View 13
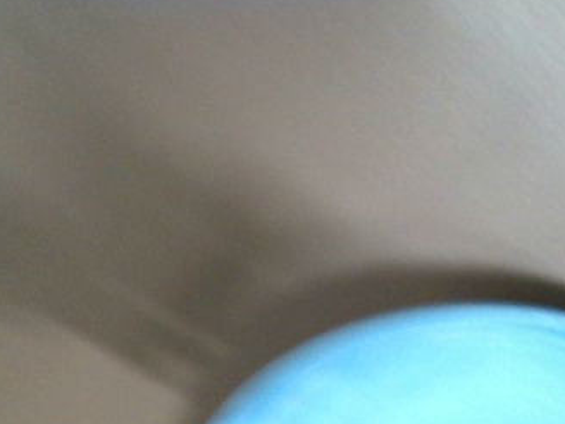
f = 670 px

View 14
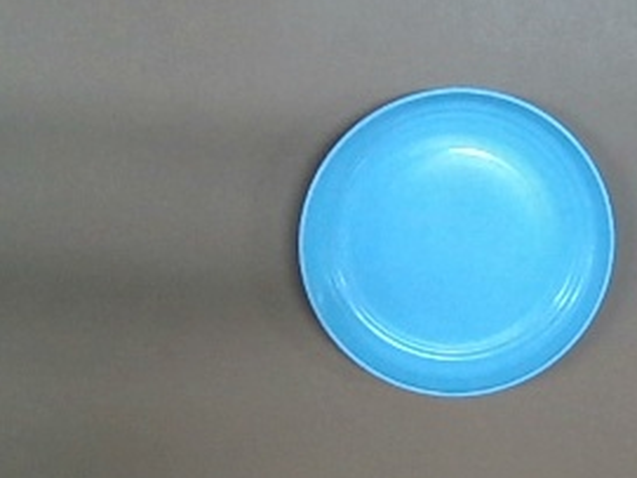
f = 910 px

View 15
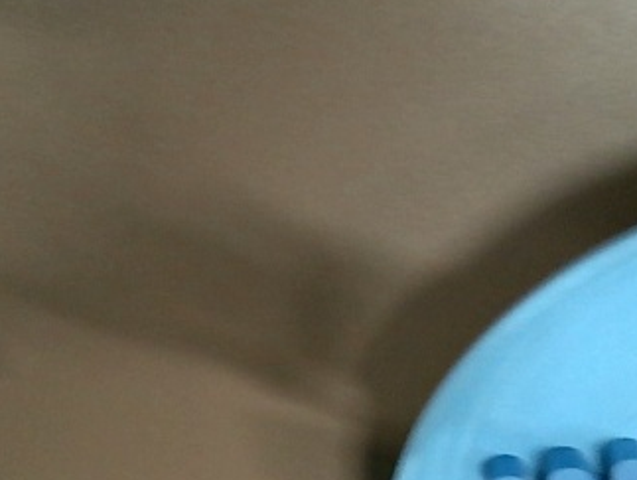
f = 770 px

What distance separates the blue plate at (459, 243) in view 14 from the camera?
It's about 0.582 meters away.
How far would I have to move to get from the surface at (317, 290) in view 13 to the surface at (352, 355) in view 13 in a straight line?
About 0.023 meters apart.
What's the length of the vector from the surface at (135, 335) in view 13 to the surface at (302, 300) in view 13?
It comes to 0.058 meters.
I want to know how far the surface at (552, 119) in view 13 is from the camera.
0.185 meters from the camera.
